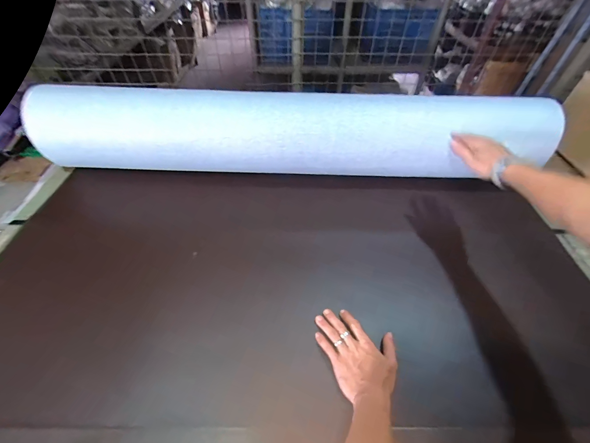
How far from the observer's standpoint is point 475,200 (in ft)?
2.649

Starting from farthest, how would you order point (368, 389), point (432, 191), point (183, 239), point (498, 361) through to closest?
1. point (432, 191)
2. point (183, 239)
3. point (498, 361)
4. point (368, 389)

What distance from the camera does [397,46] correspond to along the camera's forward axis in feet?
3.635

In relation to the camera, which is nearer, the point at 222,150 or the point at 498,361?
the point at 498,361

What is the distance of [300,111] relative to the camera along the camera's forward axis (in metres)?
0.696

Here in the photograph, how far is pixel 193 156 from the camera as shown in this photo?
74.3 cm

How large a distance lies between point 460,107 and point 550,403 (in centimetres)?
69.0

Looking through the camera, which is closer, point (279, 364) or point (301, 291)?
point (279, 364)

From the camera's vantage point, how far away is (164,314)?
0.612 metres

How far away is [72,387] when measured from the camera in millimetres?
472

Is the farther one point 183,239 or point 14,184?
point 14,184

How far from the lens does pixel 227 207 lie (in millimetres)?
699

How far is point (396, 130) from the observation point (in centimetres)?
70.9

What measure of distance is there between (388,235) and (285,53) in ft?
2.679

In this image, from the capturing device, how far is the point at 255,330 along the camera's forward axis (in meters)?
0.657

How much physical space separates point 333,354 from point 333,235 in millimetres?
289

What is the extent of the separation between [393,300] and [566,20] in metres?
1.248

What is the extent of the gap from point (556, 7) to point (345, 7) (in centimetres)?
185.0

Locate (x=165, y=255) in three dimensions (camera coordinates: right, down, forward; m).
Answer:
(-0.325, 0.086, 0.670)

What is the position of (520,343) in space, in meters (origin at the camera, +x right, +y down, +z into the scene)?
(0.457, 0.247, 0.542)

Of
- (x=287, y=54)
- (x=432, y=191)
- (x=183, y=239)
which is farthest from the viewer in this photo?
(x=287, y=54)

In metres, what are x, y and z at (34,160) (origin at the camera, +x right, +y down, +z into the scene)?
(-0.860, -0.200, 0.881)

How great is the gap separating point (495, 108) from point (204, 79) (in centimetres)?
106.8
